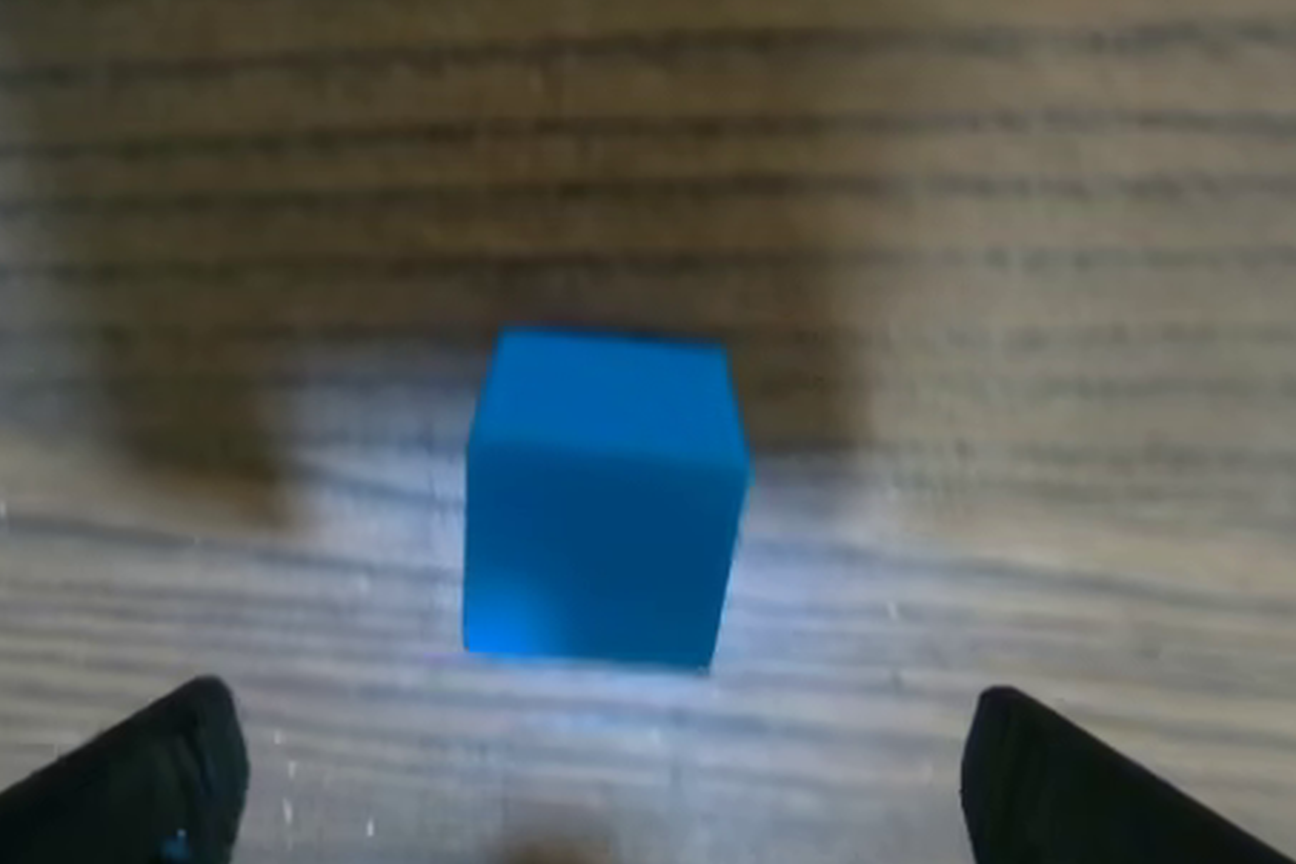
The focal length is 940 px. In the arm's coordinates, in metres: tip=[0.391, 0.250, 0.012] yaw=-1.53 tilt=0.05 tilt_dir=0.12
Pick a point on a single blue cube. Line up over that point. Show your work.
Single blue cube: pixel (607, 536)
Spot straight below the gripper: (609, 581)
Gap right in the picture ~ 0.000 m
Gap up in the picture ~ 0.024 m
Picture right, in the arm's axes = (cos(yaw), sin(yaw)) = (cos(-1.53), sin(-1.53)) = (0.041, -0.999)
Picture up, in the arm's axes = (-sin(yaw), cos(yaw)) = (0.999, 0.041)
Move = gap right * picture right + gap up * picture up = 0.000 * (0.041, -0.999) + 0.024 * (0.999, 0.041) = (0.024, 0.001) m
New position = tip + move = (0.391, 0.250) + (0.024, 0.001) = (0.415, 0.251) m
Length of the move = sqrt(0.024**2 + 0.001**2) = 0.024 m
Already lined up (within 0.02 m)? 0.024 >= 0.02, so no
